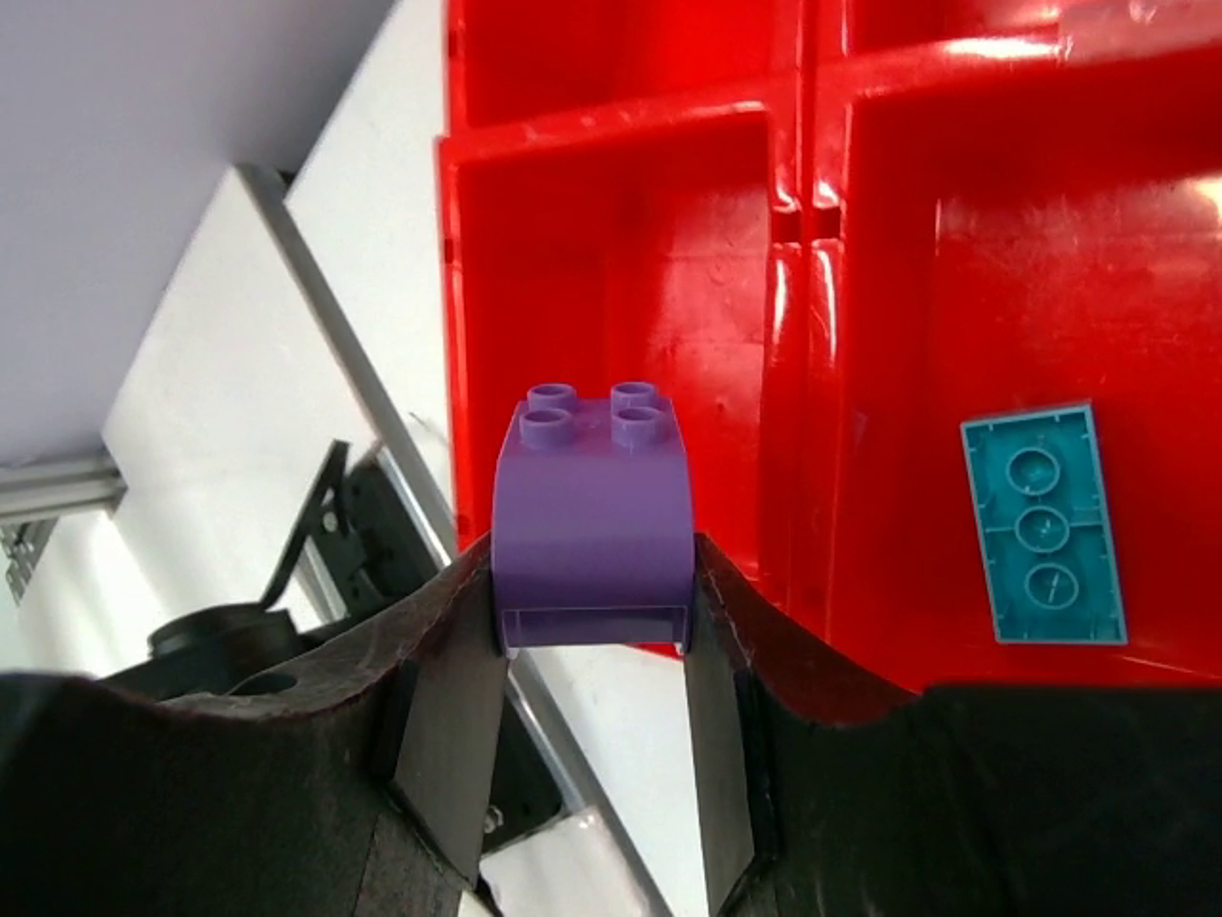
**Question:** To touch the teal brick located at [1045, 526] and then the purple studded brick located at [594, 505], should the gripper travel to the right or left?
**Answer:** left

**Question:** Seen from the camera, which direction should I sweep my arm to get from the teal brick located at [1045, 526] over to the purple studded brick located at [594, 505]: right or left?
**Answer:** left

